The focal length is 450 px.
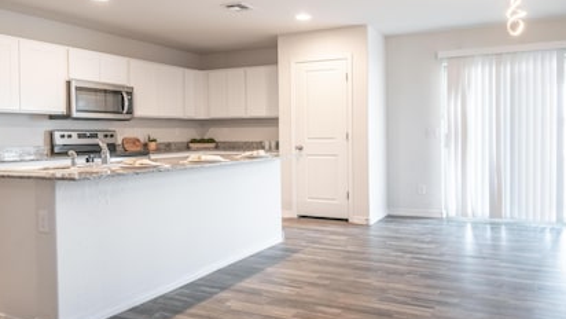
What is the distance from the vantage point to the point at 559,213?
5062 millimetres

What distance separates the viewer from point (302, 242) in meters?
4.81

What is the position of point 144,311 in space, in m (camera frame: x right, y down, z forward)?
(-0.89, 1.00, 3.15)

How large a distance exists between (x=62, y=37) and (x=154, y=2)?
163cm

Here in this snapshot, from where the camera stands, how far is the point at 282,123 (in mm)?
6202

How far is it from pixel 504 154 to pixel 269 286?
11.7 feet

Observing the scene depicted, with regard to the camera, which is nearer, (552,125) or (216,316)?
(216,316)

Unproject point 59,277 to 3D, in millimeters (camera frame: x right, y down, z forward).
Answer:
(-1260, 669, 2794)

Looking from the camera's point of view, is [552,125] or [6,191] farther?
[552,125]

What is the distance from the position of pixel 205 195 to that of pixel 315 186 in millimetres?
2418

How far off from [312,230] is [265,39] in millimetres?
2788

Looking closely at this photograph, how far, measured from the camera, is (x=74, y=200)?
2874 mm

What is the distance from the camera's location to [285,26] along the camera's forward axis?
18.4 feet

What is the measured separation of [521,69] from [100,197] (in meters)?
4.82

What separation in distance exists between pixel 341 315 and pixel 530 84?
3987 millimetres

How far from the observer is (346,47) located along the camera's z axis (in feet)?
18.5

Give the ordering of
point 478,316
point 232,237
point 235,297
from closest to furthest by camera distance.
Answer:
point 478,316
point 235,297
point 232,237

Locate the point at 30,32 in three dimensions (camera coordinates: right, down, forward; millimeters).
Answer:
(-2729, -1402, 5293)

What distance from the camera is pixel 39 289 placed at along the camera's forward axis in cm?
289

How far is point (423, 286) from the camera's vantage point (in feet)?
10.8

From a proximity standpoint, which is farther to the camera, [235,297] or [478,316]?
[235,297]

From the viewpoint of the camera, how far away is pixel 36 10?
5.06 meters

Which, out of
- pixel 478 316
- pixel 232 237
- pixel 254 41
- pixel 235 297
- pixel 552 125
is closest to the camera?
pixel 478 316
